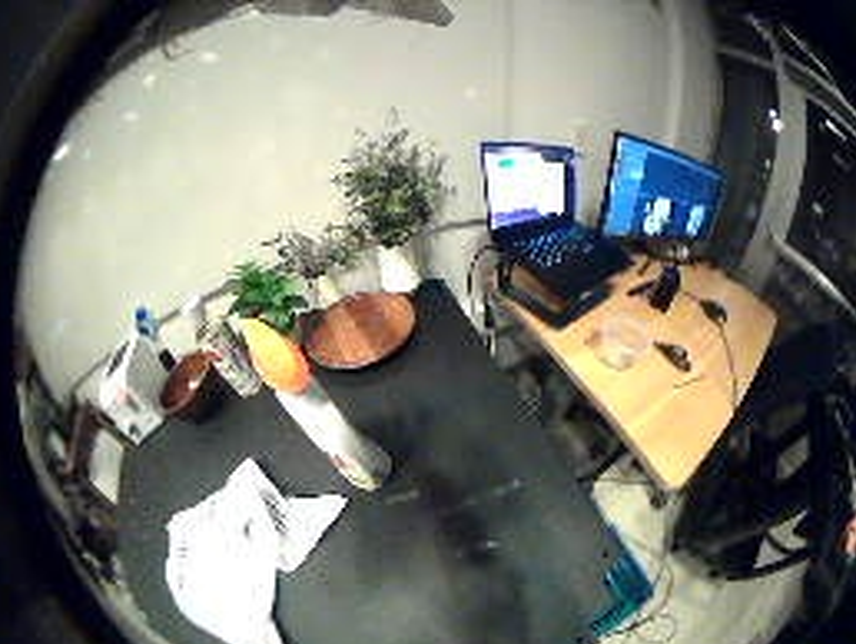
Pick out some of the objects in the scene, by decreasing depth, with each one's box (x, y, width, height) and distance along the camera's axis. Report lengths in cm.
- black computer monitor: [601, 133, 122, 109], 69.7 cm
- green potted plant: [265, 226, 100, 79], 57.0 cm
- black laptop: [481, 143, 149, 182], 54.5 cm
- brown wooden plate: [305, 292, 110, 76], 52.9 cm
- black computer mouse: [654, 342, 36, 30], 50.3 cm
- green potted plant: [335, 113, 113, 179], 47.0 cm
- green potted plant: [229, 259, 80, 76], 39.7 cm
- orange fruit: [239, 319, 73, 73], 15.5 cm

